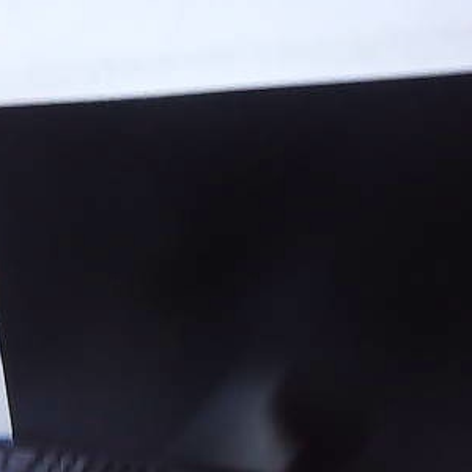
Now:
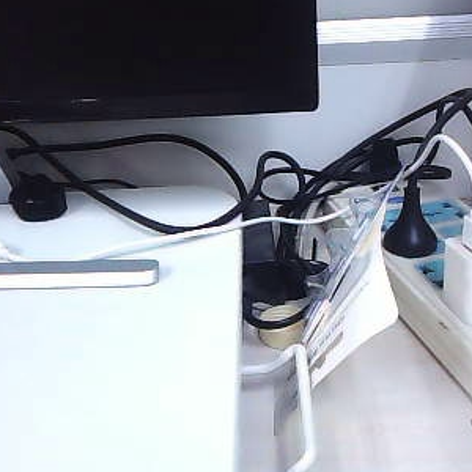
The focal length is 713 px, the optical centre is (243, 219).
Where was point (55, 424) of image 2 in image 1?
out of view
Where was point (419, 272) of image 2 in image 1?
out of view
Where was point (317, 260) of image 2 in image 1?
out of view
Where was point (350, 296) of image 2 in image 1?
out of view
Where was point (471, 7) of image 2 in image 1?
out of view
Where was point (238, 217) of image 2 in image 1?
out of view
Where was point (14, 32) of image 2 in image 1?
[397, 446]
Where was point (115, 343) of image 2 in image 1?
out of view
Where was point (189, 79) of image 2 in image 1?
out of view
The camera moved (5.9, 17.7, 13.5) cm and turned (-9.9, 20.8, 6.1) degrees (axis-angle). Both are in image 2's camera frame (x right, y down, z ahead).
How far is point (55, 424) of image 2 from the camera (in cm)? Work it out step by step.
In image 1: out of view, so can't triangulate
Estimated depth: about 30.3 cm
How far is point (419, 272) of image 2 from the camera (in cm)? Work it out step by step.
In image 1: out of view, so can't triangulate
Estimated depth: about 44.7 cm
